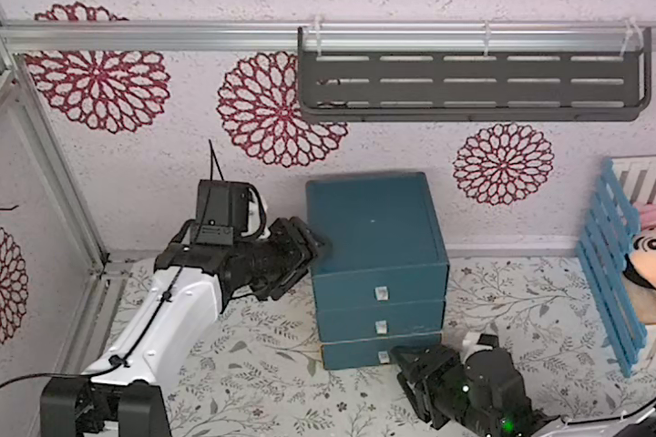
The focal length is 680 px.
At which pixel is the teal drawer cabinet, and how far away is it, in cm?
(383, 279), 93.9 cm
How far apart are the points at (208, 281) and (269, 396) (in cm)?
40.7
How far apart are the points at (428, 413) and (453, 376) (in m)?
0.06
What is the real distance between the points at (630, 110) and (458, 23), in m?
0.27
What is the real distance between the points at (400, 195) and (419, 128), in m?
0.16
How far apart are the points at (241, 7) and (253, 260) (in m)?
0.39
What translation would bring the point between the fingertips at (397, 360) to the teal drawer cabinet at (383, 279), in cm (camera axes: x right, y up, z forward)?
-2.1, 11.5, -2.8
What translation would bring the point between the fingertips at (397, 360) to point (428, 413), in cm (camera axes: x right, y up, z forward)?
4.0, -6.6, -6.5
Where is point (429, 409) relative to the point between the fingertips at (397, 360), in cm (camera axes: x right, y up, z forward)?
4.1, -5.9, -7.3
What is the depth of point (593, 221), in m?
1.18
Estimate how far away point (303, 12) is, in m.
0.94
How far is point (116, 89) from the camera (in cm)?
103.2
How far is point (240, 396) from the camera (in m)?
1.05
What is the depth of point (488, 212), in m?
1.24
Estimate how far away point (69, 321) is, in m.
1.21
